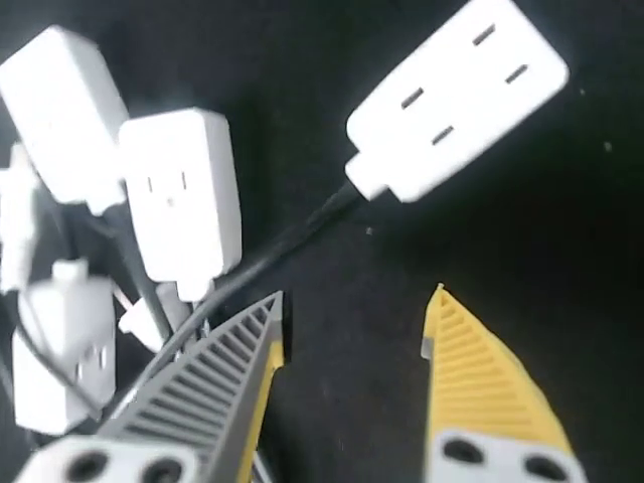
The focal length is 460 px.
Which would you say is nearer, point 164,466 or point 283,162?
point 164,466

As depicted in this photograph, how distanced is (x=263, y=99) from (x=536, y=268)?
0.097 metres

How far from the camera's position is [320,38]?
0.139m

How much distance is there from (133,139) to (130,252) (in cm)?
3.8

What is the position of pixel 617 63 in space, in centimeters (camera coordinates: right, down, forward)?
(7.9, -4.5, 11.8)

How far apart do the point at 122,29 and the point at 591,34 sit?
0.474 feet

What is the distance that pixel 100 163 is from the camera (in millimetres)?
151

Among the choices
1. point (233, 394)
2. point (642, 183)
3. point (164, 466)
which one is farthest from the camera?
point (642, 183)

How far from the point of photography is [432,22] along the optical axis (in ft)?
0.425

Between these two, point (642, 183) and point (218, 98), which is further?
point (218, 98)

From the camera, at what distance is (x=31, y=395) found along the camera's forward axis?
0.514 feet

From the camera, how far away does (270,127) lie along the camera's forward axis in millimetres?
148

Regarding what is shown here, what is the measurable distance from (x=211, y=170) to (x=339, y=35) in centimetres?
5.6

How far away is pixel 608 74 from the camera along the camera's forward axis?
11.9 cm

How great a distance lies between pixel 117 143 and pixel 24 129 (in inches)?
1.28

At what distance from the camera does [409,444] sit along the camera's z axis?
149 millimetres

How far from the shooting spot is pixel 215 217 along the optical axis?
141 millimetres

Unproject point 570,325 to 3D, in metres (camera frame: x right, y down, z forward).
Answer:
(0.073, 0.025, 0.131)

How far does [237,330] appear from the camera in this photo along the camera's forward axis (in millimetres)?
109

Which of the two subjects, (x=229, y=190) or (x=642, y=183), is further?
(x=229, y=190)

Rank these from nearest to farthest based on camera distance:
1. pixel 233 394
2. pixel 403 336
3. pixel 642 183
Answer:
1. pixel 233 394
2. pixel 642 183
3. pixel 403 336

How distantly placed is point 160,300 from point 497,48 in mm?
124

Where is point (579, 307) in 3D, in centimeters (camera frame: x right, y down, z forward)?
(7.5, 2.0, 12.9)
